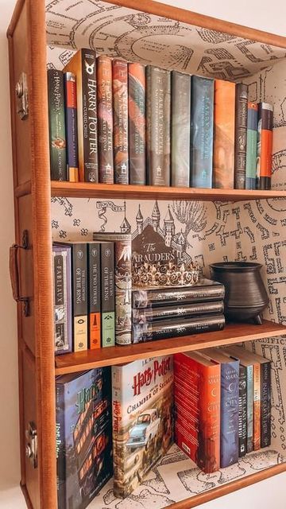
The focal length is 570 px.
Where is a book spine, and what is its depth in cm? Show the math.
Position in the image: (89, 118)
Opposite edges: (89, 49), (89, 181)
Span in the image = 181 - 49 = 132 px
True span ≈ 23.1 cm
Depth = focal length × true span / span in the image = 570 × 23.1 / 132 = 99.8 cm
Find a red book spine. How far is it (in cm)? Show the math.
Position in the image: (105, 119)
Opposite edges: (103, 57), (106, 183)
Span in the image = √((106 - 103)² + (183 - 57)²) = 126 px
True span ≈ 22.3 cm
Depth = focal length × true span / span in the image = 570 × 22.3 / 126 = 100.9 cm
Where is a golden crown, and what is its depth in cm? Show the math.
Position in the image: (165, 273)
Opposite edges: (132, 275), (199, 273)
Span in the image = √((199 - 132)² + (275 - 273)²) = 67 px
True span ≈ 14.0 cm
Depth = focal length × true span / span in the image = 570 × 14.0 / 67 = 119.1 cm
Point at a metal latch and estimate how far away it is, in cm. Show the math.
Position in the image: (32, 444)
Opposite edges: (30, 422), (34, 468)
Span in the image = √((34 - 30)² + (468 - 422)²) = 46 px
True span ≈ 8.0 cm
Depth = focal length × true span / span in the image = 570 × 8.0 / 46 = 99.1 cm
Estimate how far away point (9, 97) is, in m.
1.114
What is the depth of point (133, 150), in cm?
105.1
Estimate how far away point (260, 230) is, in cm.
129.6
